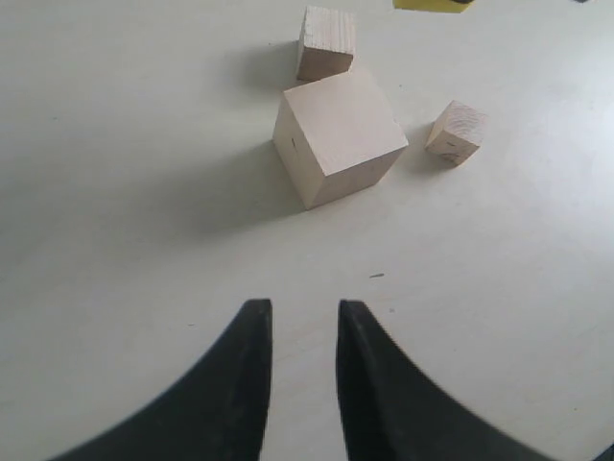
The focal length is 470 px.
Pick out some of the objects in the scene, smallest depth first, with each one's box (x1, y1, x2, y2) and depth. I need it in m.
1. large wooden block: [273, 70, 408, 208], 0.373 m
2. small wooden block: [426, 101, 487, 165], 0.442 m
3. small wooden block: [296, 6, 356, 82], 0.444 m

